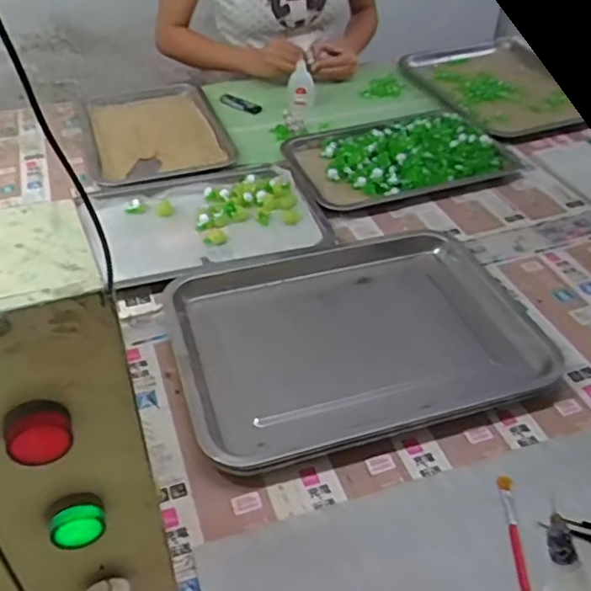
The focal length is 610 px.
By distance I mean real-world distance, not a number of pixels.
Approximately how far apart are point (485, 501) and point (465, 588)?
7.1 cm

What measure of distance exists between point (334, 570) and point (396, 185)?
525 millimetres

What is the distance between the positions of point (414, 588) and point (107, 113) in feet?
2.791

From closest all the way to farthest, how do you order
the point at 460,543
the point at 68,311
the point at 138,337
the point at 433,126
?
1. the point at 68,311
2. the point at 460,543
3. the point at 138,337
4. the point at 433,126

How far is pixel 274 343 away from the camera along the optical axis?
669 mm

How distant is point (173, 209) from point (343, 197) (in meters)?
0.230

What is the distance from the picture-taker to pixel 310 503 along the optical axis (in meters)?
0.493

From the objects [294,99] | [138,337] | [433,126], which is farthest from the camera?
[294,99]

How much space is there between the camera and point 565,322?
2.108 feet

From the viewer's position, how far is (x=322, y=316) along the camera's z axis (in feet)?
2.282

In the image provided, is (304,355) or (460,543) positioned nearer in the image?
(460,543)

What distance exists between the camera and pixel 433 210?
0.804m

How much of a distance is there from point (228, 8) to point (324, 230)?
0.587 metres

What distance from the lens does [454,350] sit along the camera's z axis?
0.630m

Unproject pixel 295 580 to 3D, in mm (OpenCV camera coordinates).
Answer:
(0, 204, 441)

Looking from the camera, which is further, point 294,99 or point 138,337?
point 294,99

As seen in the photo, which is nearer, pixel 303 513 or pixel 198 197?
pixel 303 513

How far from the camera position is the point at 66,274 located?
10.46 inches

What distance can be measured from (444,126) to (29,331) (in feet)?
2.683

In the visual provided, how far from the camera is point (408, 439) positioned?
1.793ft

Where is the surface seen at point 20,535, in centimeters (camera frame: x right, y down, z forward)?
(-14.6, 12.8, 32.6)

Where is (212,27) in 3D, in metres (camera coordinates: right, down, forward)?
(-0.158, -0.510, 1.168)

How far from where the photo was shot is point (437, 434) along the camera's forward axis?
1.790 ft
